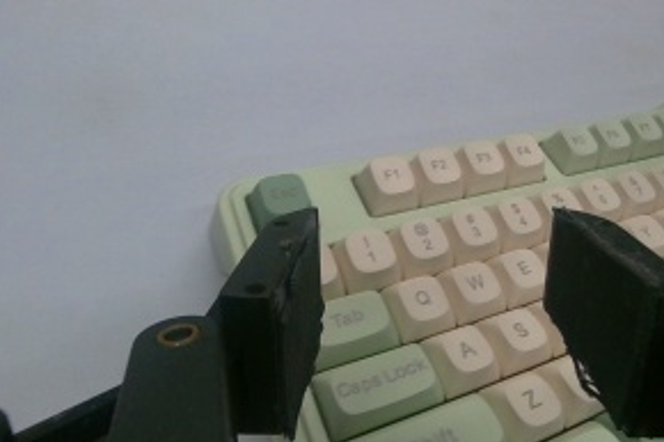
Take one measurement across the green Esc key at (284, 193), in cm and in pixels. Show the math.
True size: about 1.9 cm
Edges: (250, 210), (304, 184)
Size in the image = sqrt((304 - 250)^2 + (210 - 184)^2) = 60 px
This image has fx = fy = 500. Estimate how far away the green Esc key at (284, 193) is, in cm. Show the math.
Depth = focal length * true size / size in the image = 500 * 1.9 / 60 = 15.8 cm
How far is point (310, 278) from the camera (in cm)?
9.0
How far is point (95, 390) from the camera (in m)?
0.145
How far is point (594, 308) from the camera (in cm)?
8.6
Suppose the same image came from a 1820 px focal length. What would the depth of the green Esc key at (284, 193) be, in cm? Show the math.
Depth = focal length * true size / size in the image = 1820 * 1.9 / 60 = 57.6 cm
